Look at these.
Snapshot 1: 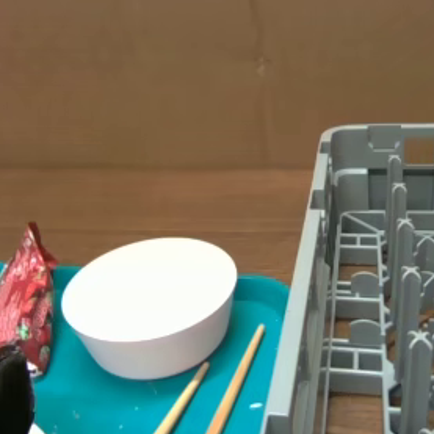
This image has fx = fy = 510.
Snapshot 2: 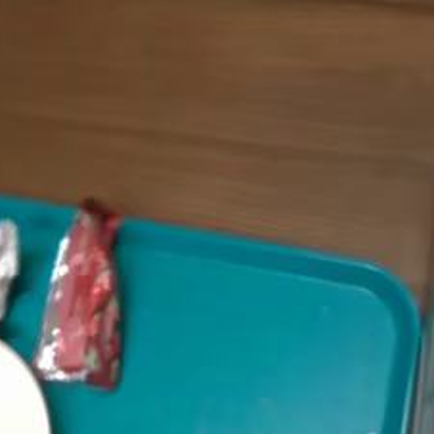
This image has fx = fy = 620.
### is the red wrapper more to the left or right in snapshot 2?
left

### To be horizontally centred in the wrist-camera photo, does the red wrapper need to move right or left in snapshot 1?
right

